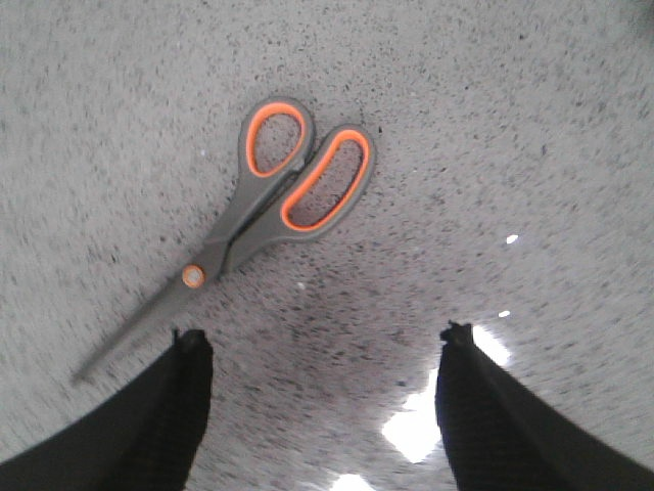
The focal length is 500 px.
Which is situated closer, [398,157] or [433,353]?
[433,353]

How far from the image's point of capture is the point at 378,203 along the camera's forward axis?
10.91 inches

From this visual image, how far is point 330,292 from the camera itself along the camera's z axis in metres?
0.268

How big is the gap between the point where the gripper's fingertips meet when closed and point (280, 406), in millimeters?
155

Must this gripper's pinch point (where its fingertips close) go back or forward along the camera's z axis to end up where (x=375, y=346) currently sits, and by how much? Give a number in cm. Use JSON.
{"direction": "forward", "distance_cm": 14.6}

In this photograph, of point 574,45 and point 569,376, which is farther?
point 574,45

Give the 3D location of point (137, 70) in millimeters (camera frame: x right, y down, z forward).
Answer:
(-109, -89, 292)

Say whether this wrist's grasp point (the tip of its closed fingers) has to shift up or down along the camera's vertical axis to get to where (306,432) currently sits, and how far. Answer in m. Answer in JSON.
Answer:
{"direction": "down", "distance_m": 0.071}

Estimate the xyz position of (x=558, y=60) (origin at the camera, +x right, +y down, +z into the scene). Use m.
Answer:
(0.132, -0.094, 0.290)

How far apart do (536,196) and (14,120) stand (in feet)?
0.964

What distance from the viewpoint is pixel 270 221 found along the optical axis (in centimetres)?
26.5

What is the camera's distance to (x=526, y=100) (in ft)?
0.937

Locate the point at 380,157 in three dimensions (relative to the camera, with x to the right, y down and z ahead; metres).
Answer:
(0.030, -0.038, 0.282)

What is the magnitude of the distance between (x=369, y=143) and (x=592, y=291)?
0.140 metres

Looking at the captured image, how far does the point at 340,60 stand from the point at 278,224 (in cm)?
10.4

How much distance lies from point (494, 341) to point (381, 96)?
0.481ft

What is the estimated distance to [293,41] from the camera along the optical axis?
0.969 ft

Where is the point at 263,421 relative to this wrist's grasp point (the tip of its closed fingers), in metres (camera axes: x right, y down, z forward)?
(-0.032, 0.066, 0.140)

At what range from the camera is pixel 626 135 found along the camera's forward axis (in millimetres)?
281

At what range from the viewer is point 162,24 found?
0.298m

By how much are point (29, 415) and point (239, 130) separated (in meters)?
0.184

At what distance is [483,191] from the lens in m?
0.277

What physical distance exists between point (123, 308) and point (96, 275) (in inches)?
0.91

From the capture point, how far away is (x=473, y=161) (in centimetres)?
28.0
